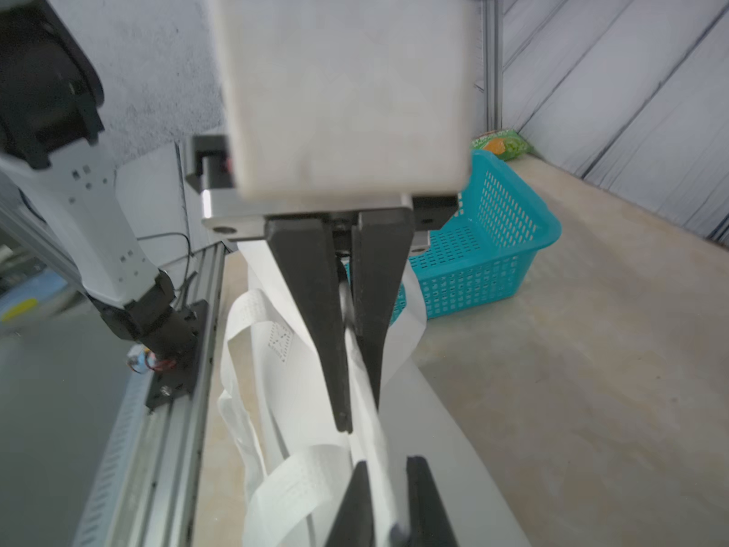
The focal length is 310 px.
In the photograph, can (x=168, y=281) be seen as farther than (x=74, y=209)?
Yes

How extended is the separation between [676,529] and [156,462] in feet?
1.763

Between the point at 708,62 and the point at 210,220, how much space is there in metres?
0.549

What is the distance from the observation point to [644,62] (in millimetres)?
399

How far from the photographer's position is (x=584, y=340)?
0.326 m

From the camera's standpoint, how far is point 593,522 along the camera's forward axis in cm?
22.2

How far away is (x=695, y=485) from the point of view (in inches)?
8.54

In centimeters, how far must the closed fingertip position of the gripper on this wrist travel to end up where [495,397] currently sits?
26.9

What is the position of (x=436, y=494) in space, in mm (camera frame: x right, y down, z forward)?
(18, 50, 71)

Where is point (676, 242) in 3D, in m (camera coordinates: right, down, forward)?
(0.414, -0.039, 0.379)

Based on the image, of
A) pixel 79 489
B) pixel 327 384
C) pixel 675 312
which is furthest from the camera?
pixel 79 489

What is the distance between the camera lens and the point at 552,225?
1.057 feet

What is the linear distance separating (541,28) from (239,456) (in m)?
0.780

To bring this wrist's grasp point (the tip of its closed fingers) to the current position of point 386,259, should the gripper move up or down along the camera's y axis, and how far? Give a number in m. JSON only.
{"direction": "up", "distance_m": 0.059}

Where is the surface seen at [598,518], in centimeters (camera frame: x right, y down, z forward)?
(18.8, 18.2, 22.3)

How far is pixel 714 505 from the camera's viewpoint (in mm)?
206

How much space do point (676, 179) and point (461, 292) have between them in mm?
335

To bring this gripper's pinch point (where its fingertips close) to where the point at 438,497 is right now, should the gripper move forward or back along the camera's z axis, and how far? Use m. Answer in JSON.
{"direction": "back", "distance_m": 0.022}

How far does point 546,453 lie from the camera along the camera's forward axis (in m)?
0.264

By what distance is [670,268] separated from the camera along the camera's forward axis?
35.5 cm

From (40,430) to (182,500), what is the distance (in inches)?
13.39

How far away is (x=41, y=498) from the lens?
414 millimetres

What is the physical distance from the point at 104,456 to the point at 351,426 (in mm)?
507

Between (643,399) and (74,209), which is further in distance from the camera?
(74,209)

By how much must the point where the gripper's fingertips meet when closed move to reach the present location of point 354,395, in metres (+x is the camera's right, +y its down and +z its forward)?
(-0.010, -0.016, 0.013)

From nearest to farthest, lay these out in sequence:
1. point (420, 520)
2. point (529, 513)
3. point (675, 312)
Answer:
point (420, 520), point (529, 513), point (675, 312)
